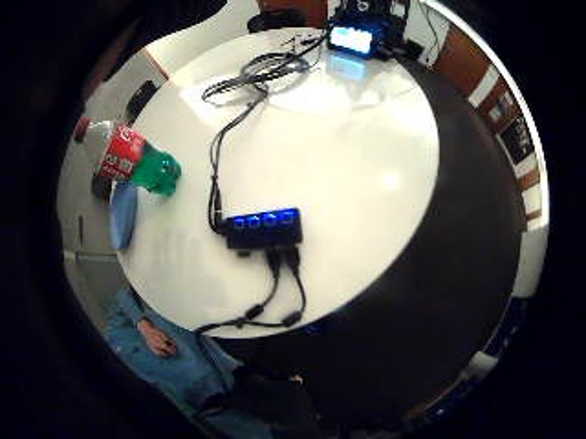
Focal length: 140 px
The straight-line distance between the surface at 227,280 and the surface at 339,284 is 14 cm.
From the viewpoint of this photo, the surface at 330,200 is 18 cm away.
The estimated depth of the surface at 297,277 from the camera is 15 cm.
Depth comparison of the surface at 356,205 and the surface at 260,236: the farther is the surface at 356,205.
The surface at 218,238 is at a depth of 17 cm.
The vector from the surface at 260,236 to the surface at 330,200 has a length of 10 cm.
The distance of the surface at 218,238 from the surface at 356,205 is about 19 cm.
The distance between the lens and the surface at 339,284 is 15 cm.
